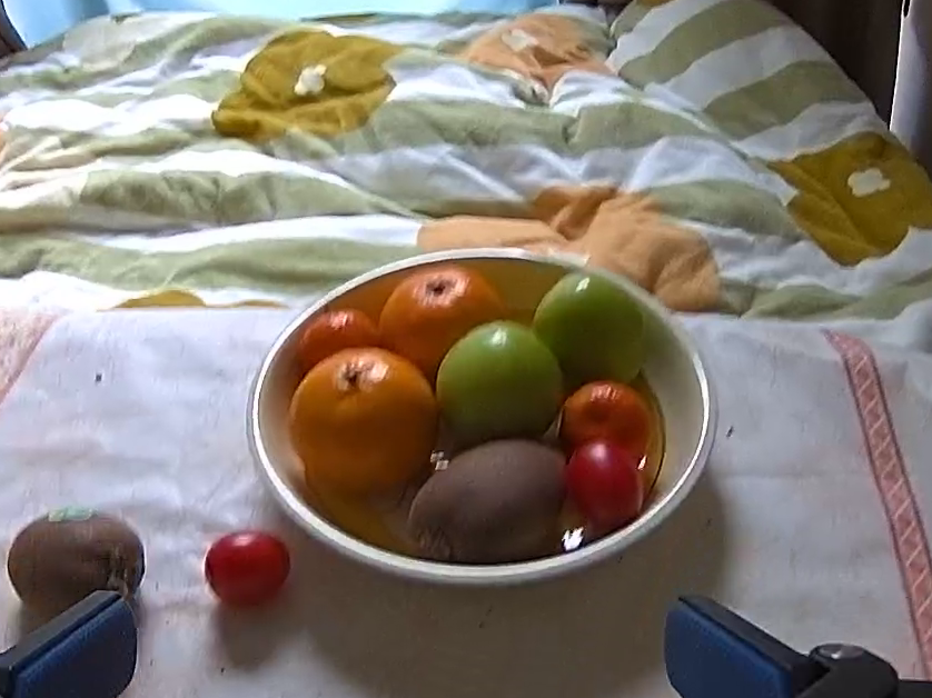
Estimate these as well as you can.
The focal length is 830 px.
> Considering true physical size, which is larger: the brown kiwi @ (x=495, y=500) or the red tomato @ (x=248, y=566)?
brown kiwi
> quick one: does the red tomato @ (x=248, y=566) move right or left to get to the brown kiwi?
right
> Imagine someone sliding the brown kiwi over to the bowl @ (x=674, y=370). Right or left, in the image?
right
